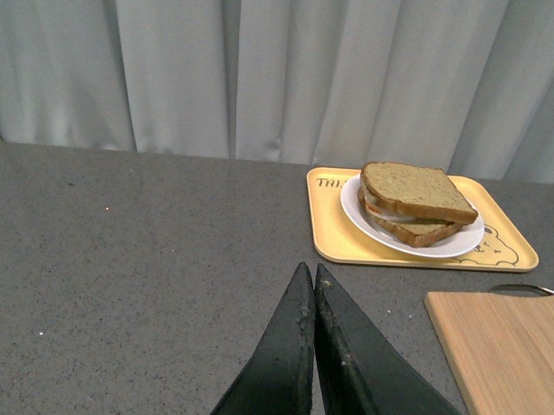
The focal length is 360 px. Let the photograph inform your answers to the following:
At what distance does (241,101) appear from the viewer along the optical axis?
1.979 ft

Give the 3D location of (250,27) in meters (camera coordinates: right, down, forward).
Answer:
(-0.039, -0.264, 0.529)

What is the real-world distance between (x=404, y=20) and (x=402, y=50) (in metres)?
0.04

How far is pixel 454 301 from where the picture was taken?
41.5 cm

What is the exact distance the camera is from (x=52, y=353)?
339 mm

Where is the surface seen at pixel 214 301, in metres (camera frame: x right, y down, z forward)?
(-0.070, 0.106, 0.404)

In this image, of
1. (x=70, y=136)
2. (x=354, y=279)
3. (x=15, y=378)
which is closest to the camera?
(x=15, y=378)

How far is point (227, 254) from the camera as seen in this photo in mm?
470

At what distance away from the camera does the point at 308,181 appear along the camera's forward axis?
615 mm

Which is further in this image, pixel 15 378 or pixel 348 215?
pixel 348 215

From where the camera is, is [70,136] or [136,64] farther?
[70,136]

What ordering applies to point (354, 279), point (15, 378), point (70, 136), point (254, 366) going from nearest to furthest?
point (254, 366)
point (15, 378)
point (354, 279)
point (70, 136)

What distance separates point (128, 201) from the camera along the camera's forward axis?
55.1 cm

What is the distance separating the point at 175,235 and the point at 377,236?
0.27 metres

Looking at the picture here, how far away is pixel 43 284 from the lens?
1.336 feet

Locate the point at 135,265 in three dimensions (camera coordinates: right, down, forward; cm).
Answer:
(-17.5, 7.1, 44.2)

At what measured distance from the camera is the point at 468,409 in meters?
0.32

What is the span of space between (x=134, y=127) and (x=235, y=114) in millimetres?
188

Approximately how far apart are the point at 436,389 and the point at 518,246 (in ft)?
0.98

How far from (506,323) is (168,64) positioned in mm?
583

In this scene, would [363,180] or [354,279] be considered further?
[363,180]

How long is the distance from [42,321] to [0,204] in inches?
10.13

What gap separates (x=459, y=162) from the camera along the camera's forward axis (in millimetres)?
694
